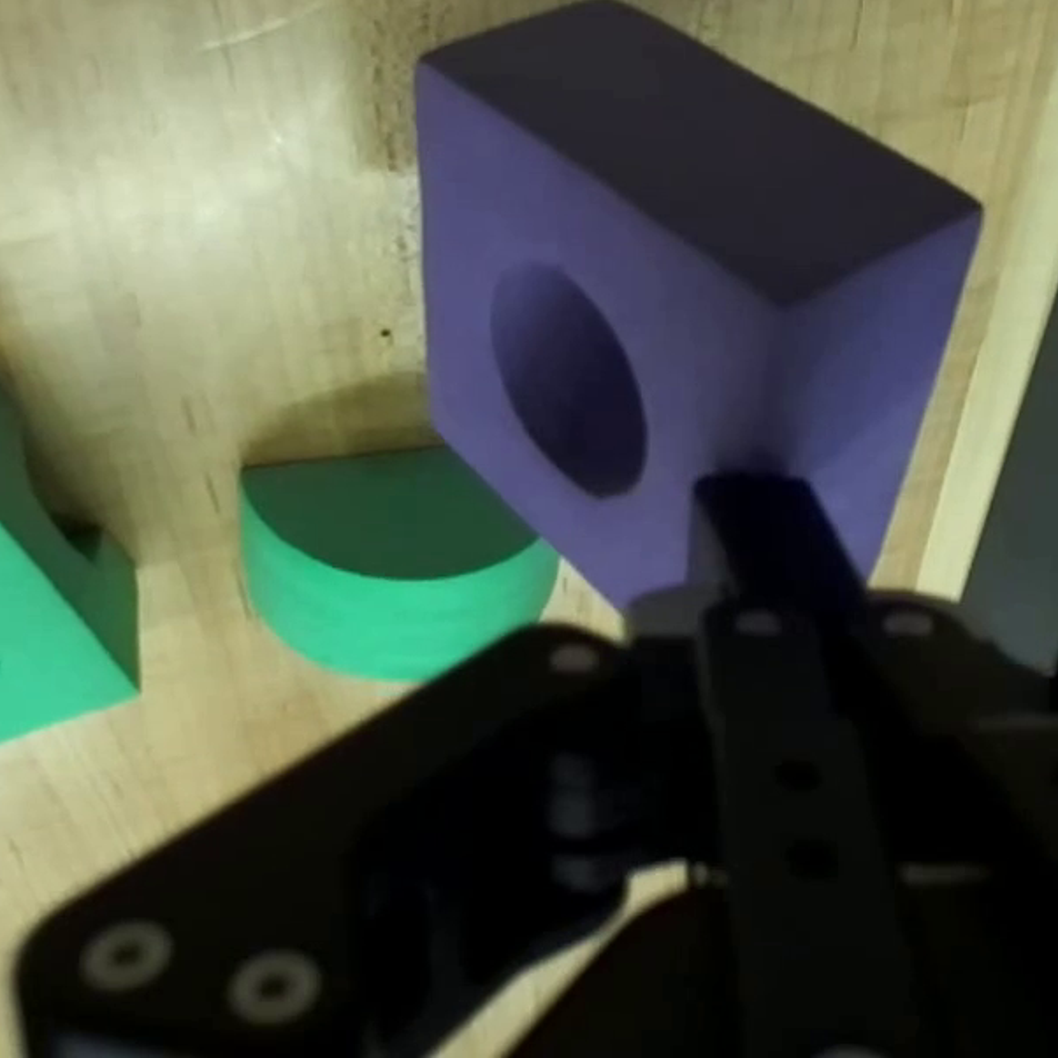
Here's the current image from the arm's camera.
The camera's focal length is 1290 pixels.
[request] Quick check: the purple block at <700, 322> wider than 7 centimetres?
[reply] Yes.
[request] Which is the far one, the green half-round at <389, 619> or the purple block at <700, 322>? Use a full sentence.
[reply] Measured from the camera, the farther of the green half-round at <389, 619> and the purple block at <700, 322> is the green half-round.
